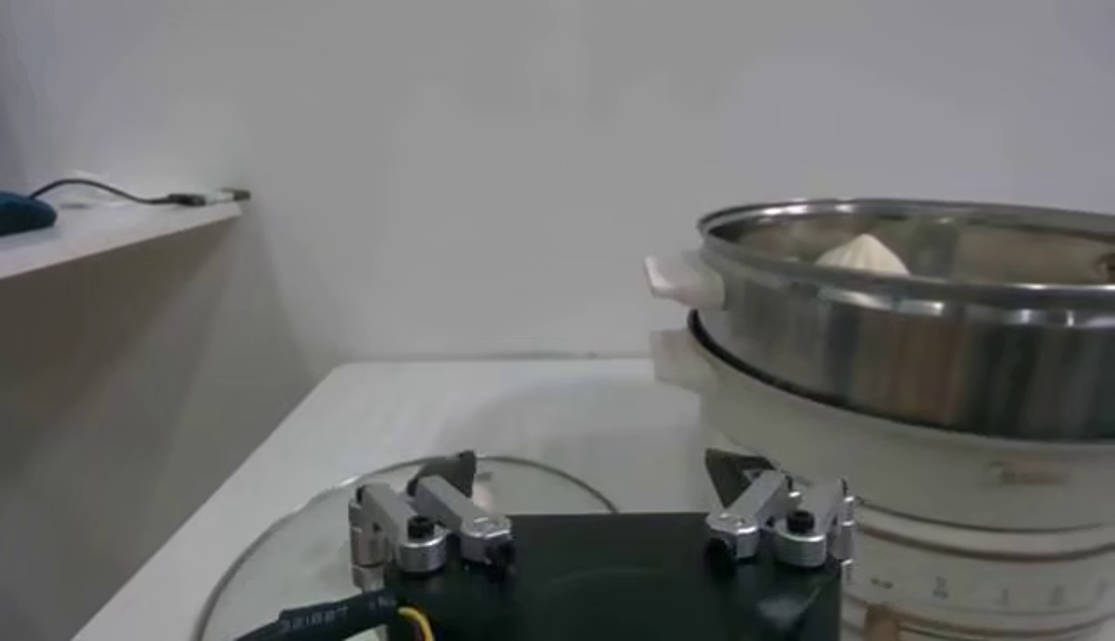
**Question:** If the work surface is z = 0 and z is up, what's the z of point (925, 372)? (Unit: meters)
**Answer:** ~0.180 m

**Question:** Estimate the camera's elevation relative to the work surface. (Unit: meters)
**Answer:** ~0.299 m

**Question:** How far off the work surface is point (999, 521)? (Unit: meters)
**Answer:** ~0.101 m

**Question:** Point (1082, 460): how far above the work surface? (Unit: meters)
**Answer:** ~0.143 m

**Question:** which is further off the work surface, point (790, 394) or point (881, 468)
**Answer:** point (790, 394)

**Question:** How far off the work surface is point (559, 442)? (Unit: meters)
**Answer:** ~0.000 m

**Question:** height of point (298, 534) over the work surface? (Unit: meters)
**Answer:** ~0.000 m

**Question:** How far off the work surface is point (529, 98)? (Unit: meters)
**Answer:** ~0.309 m

